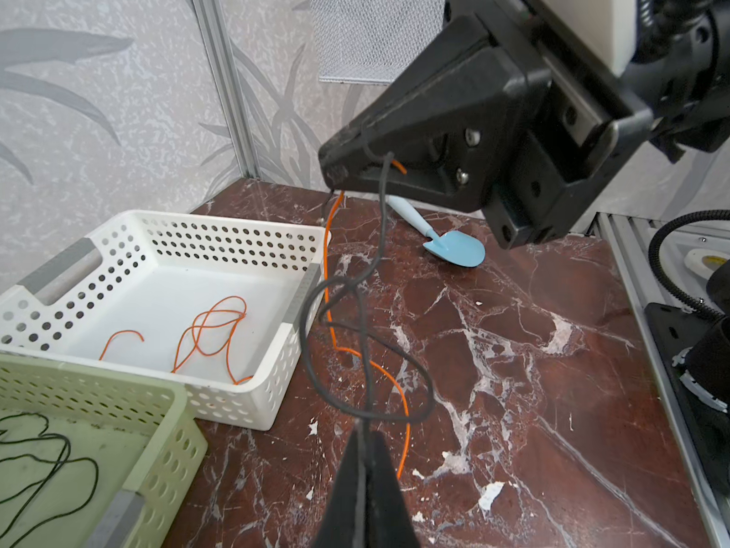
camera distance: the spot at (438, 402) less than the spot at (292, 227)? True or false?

True.

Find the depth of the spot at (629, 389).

Approx. 0.307 metres.

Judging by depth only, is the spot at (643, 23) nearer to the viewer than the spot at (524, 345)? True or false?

True.

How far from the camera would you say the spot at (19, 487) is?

Approx. 0.258 metres.

